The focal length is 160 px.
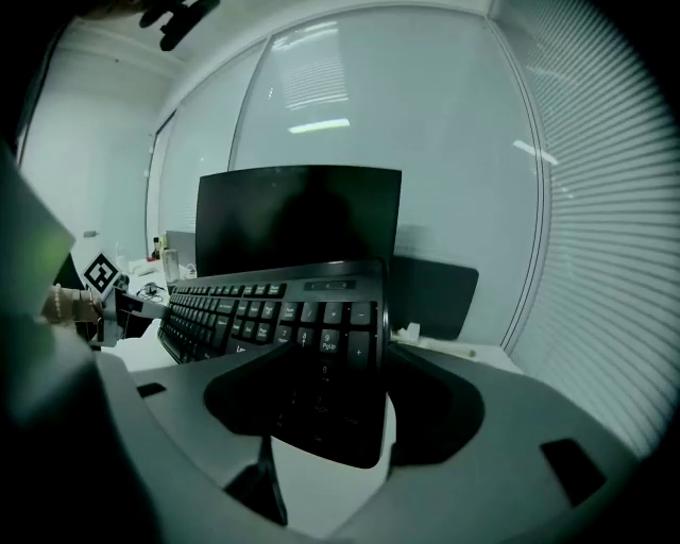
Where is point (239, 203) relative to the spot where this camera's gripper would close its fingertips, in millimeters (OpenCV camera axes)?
(-272, -232, 284)

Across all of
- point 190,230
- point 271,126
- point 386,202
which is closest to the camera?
point 386,202

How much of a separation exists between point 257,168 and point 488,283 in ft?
2.470

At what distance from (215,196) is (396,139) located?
59.0 cm

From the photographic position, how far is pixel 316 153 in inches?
19.71

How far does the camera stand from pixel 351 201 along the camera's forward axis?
355mm

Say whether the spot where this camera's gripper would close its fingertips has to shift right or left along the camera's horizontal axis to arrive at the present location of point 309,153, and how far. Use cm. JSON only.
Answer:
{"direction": "left", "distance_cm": 10.0}

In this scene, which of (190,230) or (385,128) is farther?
(190,230)

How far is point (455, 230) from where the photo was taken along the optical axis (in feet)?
1.340

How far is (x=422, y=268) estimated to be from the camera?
1.352 ft

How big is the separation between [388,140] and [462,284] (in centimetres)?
48.5

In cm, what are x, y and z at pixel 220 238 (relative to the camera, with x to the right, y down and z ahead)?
(-35.9, -8.7, 41.8)

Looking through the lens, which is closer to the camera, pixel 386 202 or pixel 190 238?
pixel 386 202

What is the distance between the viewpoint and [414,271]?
0.421 metres

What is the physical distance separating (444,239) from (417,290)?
0.175m

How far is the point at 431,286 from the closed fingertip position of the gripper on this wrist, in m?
0.404

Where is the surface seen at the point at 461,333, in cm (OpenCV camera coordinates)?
(41.1, 22.1, 44.3)

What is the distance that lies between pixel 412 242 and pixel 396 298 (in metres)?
0.175

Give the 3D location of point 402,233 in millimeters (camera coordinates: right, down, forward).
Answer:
(193, -105, 470)

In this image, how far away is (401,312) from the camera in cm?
45.7

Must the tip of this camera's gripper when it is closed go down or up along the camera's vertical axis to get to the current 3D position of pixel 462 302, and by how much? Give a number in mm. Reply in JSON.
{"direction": "down", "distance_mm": 47}

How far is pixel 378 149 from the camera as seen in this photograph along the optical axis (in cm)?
43.4

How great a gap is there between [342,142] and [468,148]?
0.403 metres

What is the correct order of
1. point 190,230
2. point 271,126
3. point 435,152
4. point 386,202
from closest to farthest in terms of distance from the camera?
1. point 386,202
2. point 435,152
3. point 271,126
4. point 190,230

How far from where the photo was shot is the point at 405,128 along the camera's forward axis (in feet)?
1.287

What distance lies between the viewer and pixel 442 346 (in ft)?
1.333

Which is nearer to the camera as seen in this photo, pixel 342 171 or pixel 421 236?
pixel 342 171
